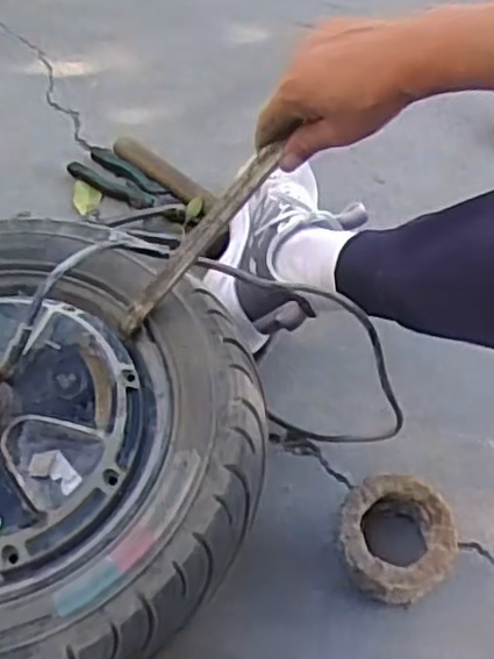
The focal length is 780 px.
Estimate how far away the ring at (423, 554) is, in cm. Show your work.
Endpoints: (398, 474), (398, 606)
True size ~ 11.4 cm
Apparent size = 606 - 474 = 132 px
Distance = focal length * true size / apparent size = 780 * 11.4 / 132 = 67.4 cm
